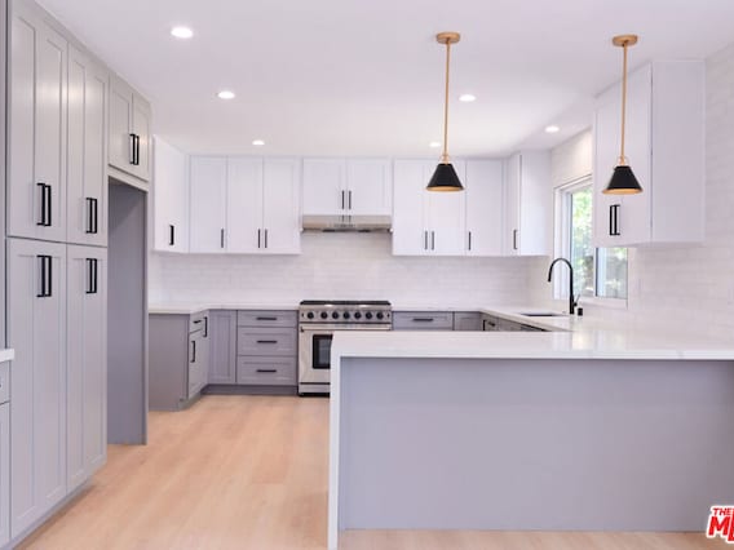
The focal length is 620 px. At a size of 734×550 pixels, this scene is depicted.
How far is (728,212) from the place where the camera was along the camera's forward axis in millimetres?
3249

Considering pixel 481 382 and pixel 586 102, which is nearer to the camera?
pixel 481 382

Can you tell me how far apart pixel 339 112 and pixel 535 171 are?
7.49 ft

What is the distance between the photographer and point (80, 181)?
3.20m

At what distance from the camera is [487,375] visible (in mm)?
3010

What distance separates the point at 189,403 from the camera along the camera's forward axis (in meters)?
5.59

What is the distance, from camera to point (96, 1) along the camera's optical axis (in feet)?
9.06

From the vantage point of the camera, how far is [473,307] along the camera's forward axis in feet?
20.3

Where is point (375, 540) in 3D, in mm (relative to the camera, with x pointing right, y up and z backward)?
(38, -1225, -2870)

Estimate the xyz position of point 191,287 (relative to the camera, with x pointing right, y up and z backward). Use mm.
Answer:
(-1891, -132, -6680)

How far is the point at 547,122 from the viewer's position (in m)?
4.81

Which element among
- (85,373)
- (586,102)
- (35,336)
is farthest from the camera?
(586,102)

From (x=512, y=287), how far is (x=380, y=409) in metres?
4.12

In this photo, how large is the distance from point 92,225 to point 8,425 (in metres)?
1.20

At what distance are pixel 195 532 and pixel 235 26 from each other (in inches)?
95.8

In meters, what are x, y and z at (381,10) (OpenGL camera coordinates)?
(0.07, 1.20, -2.83)

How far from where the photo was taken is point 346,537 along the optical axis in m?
2.89

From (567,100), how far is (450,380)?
7.51ft

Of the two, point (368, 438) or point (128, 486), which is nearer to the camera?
point (368, 438)

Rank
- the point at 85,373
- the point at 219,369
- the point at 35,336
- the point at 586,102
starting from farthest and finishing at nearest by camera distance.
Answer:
the point at 219,369, the point at 586,102, the point at 85,373, the point at 35,336

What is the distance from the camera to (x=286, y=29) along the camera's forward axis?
9.99 ft

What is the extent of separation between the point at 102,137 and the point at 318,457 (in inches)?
94.0
